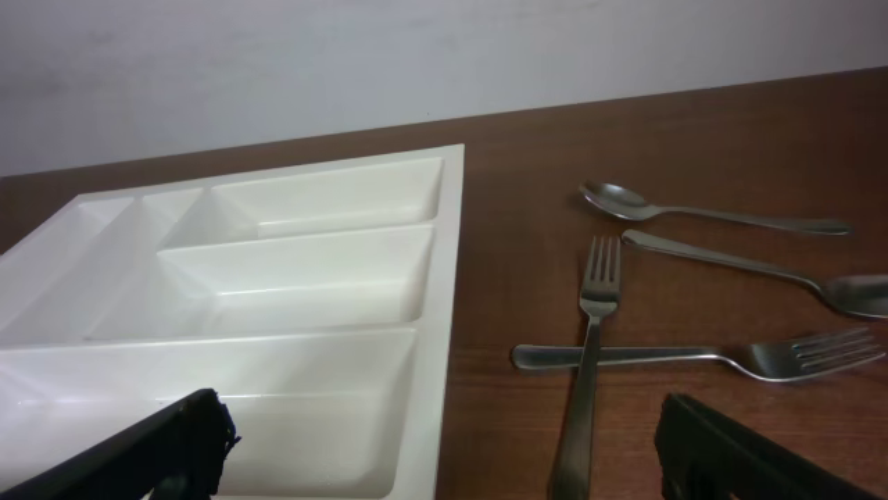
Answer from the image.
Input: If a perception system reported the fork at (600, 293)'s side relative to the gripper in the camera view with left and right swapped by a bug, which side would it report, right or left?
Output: Left
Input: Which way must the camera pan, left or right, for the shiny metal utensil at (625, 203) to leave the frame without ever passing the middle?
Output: Left
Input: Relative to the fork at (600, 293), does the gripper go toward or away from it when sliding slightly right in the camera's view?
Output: Toward
